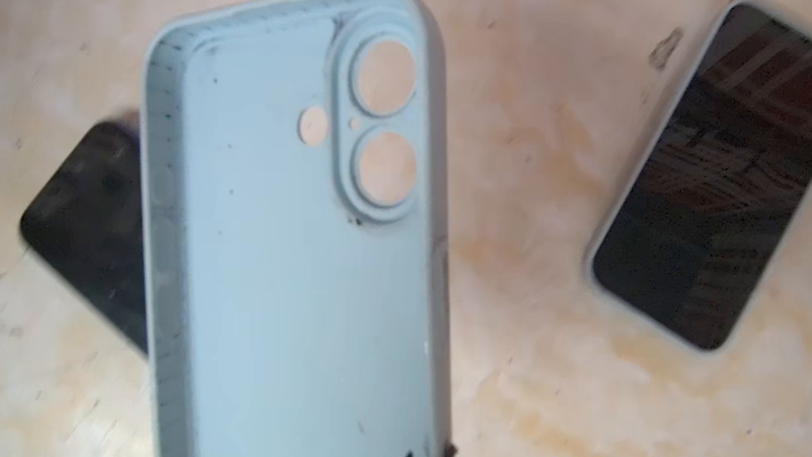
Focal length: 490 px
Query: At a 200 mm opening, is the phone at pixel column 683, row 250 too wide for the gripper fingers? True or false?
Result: False
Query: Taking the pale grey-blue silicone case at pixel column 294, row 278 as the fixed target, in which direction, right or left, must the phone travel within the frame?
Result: left
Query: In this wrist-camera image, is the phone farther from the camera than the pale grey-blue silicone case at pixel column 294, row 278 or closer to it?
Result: farther
